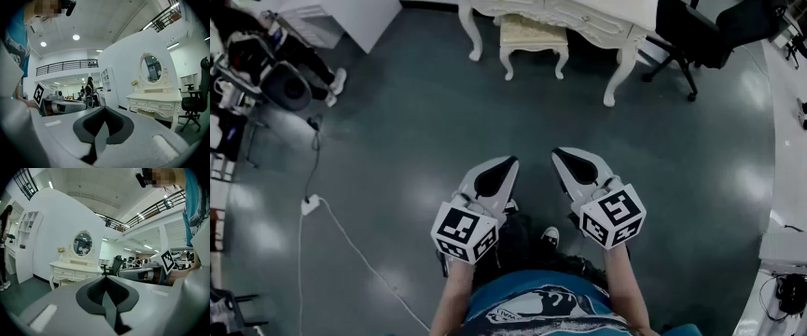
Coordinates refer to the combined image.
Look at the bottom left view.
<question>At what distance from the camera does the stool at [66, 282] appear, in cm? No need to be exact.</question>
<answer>75 centimeters</answer>
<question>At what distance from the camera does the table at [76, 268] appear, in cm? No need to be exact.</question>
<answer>79 centimeters</answer>
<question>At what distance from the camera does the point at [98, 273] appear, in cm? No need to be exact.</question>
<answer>87 centimeters</answer>
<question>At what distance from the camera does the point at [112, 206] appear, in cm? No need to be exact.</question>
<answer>351 centimeters</answer>
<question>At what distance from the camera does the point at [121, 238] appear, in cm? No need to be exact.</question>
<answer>336 centimeters</answer>
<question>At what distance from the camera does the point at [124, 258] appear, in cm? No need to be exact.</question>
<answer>505 centimeters</answer>
